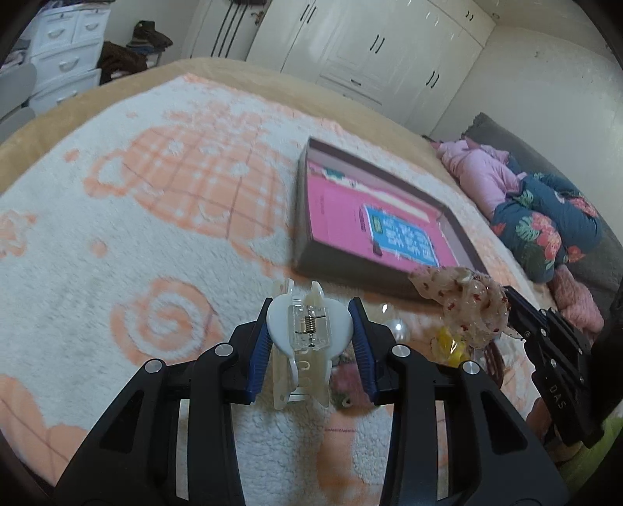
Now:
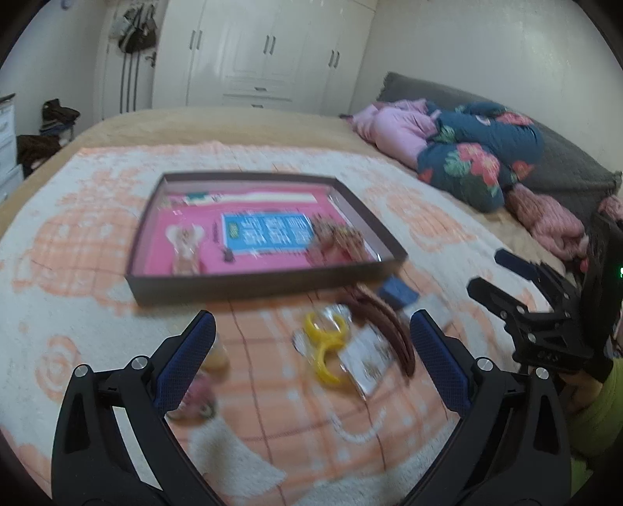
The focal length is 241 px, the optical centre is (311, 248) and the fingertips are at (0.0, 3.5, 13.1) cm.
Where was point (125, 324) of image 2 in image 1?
[280, 289]
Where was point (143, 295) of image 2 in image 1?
[309, 262]
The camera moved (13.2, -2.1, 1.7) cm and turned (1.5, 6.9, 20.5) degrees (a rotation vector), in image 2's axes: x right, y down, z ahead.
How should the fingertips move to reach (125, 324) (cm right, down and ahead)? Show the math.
Match in image 1: (280, 289)
Lens distortion: too large to triangulate
Estimated depth ~ 15.6 cm
Right of the camera ~ -16.3 cm
Down from the camera ~ 6.7 cm
From the fingertips = (right, down, depth) - fingertips = (-16.3, 6.7, 15.6) - (0.0, 3.5, 13.1) = (-16.3, 3.2, 2.5) cm
Is that point where the fingertips would close? no
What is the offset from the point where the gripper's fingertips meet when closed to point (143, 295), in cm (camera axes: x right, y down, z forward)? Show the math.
Match in image 1: (309, 262)
Lens distortion: too large to triangulate
Estimated depth ~ 17.2 cm
Right of the camera ~ -14.9 cm
Down from the camera ~ 4.2 cm
From the fingertips = (right, down, depth) - fingertips = (-14.9, 4.2, 17.2) - (0.0, 3.5, 13.1) = (-14.9, 0.7, 4.1) cm
Is that point where the fingertips would close? no
